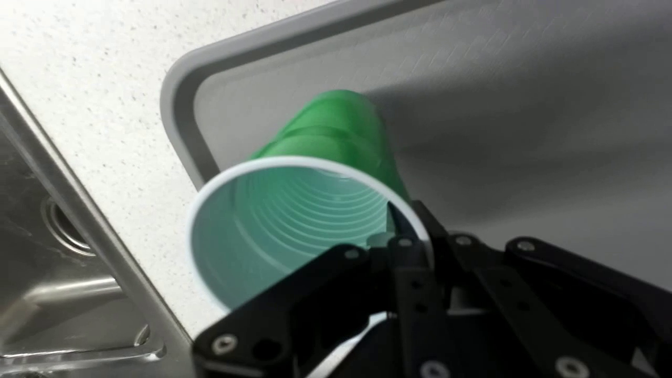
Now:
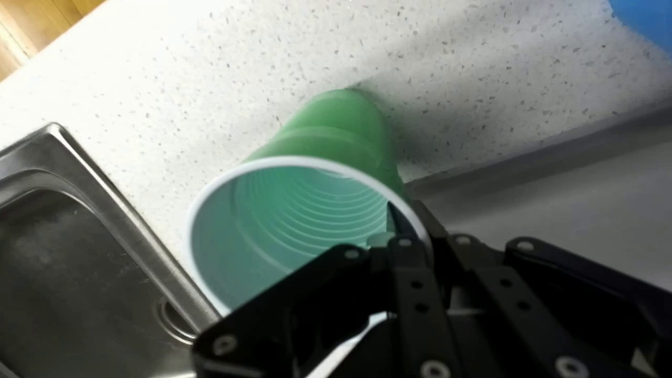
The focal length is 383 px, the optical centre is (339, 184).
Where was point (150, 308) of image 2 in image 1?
[39, 210]
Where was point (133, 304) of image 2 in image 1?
[19, 202]
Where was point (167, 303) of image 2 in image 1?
[56, 205]
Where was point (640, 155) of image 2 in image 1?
[461, 18]
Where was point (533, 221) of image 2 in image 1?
[372, 87]
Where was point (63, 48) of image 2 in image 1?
out of view
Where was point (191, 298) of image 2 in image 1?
[51, 162]
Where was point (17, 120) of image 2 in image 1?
out of view
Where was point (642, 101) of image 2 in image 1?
out of view
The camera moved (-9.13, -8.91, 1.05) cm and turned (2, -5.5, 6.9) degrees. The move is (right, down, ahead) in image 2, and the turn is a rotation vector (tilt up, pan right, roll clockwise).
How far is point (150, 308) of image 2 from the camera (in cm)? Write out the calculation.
Same point in image 1: (39, 210)
Lens distortion: small
With the camera's turn undone = (39, 210) rotated by (-2, 5.5, -6.9) degrees = (99, 253)
Parallax in y = 253 - 308 = -55 px
Pixels from centre = 253 - 184 = 69 px
Depth = (focal length * move down - pixels from centre * move ahead) / parallax = (383 * (-8.91) - 69 * 1.05) / (-55) = (-3412.53 - 72.45) / (-55) = -3484.98 / (-55) = 63.4 cm
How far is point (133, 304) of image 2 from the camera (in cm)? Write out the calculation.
Same point in image 1: (19, 202)
Lens distortion: small
With the camera's turn undone = (19, 202) rotated by (-2, 5.5, -6.9) degrees = (81, 247)
Parallax in y = 247 - 304 = -57 px
Pixels from centre = 247 - 184 = 63 px
Depth = (focal length * move down - pixels from centre * move ahead) / parallax = (383 * (-8.91) - 63 * 1.05) / (-57) = (-3412.53 - 66.15) / (-57) = -3478.68 / (-57) = 61.0 cm
